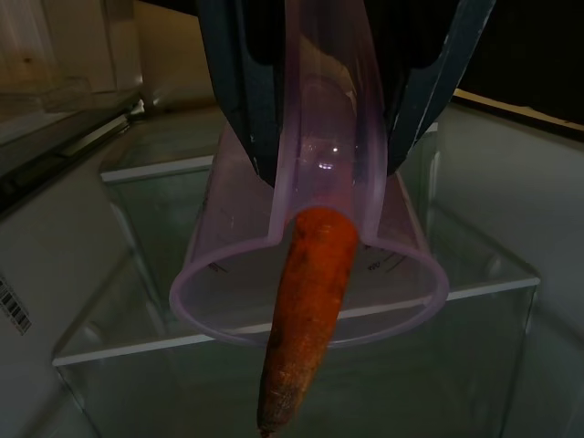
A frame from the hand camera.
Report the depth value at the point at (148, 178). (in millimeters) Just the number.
465
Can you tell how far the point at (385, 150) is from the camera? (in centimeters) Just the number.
7.7
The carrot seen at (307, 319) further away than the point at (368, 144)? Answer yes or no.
Yes.
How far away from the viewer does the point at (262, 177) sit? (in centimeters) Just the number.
8.4
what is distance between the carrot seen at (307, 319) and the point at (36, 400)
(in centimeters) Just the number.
30.9
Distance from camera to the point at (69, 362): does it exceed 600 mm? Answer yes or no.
No.
